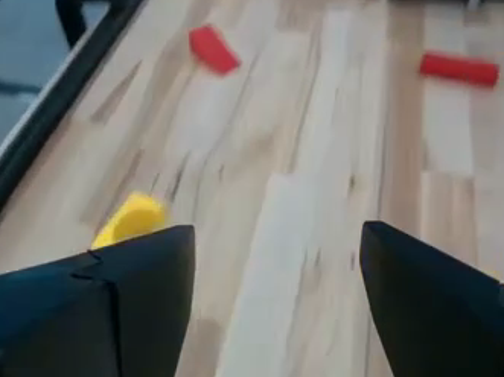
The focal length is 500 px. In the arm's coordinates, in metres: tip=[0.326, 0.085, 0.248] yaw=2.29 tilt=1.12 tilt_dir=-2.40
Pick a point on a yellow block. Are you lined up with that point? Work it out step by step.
Yellow block: at (139, 218)
Going straight down, the gripper lands: below the picture
Offset right in the picture ~ -0.099 m
Offset up in the picture ~ 0.186 m
Picture right, in the arm's axes = (cos(yaw), sin(yaw)) = (cos(2.29), sin(2.29)) = (-0.659, 0.752)
Picture up, in the arm's axes = (-sin(yaw), cos(yaw)) = (-0.752, -0.659)
Move = offset right * picture right + offset up * picture up = -0.099 * (-0.659, 0.752) + 0.186 * (-0.752, -0.659) = (-0.075, -0.197) m
Goal = tip + move = (0.326, 0.085) + (-0.075, -0.197) = (0.251, -0.112) m
Distance to move = sqrt((-0.075)**2 + (-0.197)**2) = 0.211 m
Lined up (within 0.02 m)? 0.211 >= 0.02, so no
